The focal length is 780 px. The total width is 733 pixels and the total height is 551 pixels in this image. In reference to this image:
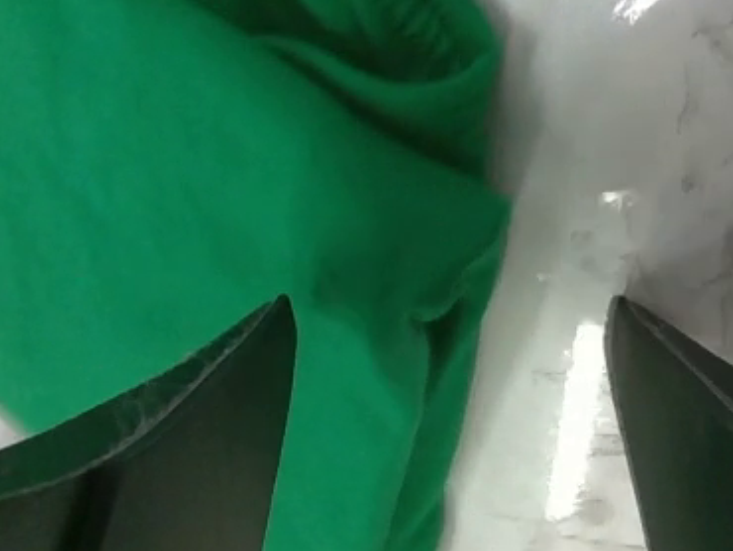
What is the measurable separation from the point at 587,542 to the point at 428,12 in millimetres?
136

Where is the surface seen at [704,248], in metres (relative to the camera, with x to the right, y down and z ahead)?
(0.059, -0.005, 0.130)

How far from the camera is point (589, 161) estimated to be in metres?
0.14

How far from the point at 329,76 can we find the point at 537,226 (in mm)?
50

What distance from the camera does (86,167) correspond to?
20.5 cm

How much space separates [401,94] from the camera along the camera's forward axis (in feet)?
0.46

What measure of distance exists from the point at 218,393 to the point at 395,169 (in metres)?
0.06

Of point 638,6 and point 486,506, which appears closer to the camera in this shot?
point 638,6

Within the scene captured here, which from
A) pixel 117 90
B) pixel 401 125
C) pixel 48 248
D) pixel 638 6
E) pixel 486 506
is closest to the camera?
pixel 638 6

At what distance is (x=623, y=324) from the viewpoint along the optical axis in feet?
0.46

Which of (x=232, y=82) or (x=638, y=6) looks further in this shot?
(x=232, y=82)

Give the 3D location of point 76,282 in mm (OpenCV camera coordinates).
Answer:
(-83, 1, 237)

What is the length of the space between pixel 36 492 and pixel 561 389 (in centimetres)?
12.4

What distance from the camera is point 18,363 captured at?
281 millimetres

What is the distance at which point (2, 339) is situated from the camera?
0.28 metres

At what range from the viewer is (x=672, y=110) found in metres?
0.12

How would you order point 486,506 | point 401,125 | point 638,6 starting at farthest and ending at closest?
point 486,506, point 401,125, point 638,6

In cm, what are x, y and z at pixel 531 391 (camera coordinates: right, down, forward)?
(3.8, 2.7, 17.9)

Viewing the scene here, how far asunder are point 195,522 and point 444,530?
0.488 ft

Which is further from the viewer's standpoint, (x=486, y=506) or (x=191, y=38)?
(x=486, y=506)

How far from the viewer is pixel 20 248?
0.812ft

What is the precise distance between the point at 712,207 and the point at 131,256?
148mm

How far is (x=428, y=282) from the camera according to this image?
15.1 centimetres
